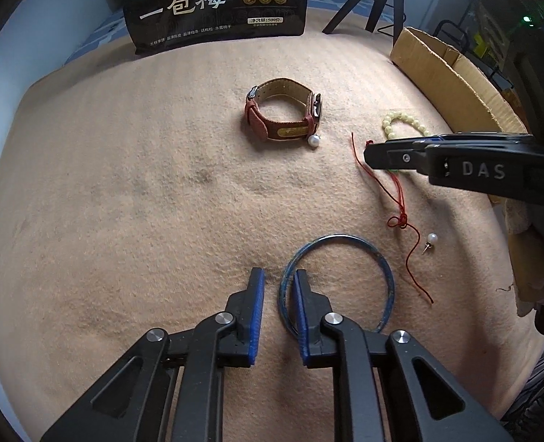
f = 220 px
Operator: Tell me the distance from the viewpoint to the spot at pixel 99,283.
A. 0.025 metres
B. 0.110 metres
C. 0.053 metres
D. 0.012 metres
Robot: B. 0.110 metres
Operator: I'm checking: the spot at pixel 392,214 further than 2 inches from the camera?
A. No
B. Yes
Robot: B. Yes
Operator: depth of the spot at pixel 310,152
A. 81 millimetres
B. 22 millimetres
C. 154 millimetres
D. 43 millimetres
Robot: C. 154 millimetres
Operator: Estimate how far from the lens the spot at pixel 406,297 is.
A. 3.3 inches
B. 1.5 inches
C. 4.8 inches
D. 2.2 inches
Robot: C. 4.8 inches
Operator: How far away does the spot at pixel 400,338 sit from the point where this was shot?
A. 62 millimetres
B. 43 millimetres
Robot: A. 62 millimetres
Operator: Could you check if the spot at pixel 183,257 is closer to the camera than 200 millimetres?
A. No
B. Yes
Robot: B. Yes
